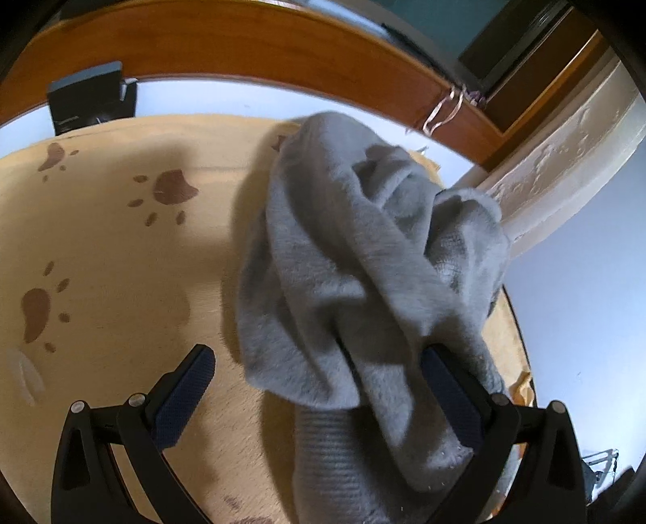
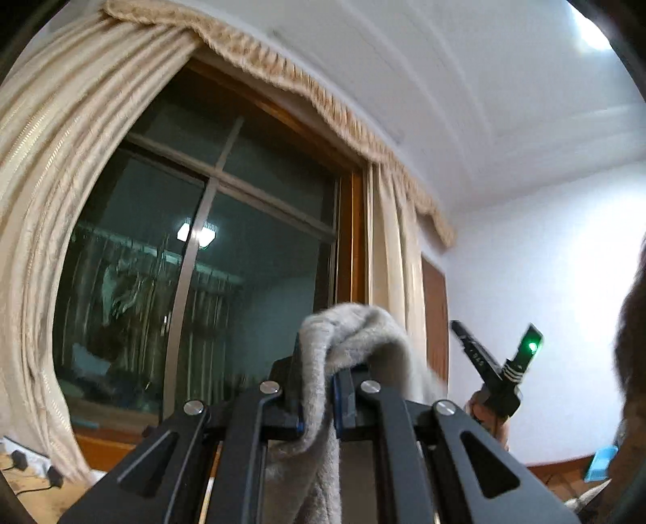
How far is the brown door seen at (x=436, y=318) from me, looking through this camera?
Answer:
~1.930 meters
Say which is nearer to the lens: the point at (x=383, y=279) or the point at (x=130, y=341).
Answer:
the point at (x=130, y=341)
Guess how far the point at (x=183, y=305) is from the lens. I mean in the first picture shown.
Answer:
~0.149 meters
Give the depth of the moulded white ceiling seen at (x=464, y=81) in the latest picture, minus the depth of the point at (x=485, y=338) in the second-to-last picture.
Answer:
0.752 meters
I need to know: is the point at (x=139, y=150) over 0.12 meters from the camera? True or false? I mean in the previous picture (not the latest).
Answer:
true
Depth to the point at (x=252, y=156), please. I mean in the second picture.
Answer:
~1.085 meters
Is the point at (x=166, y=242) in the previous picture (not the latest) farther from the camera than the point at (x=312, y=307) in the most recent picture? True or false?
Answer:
false
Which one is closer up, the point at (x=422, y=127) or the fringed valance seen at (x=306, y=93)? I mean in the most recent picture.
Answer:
the fringed valance seen at (x=306, y=93)
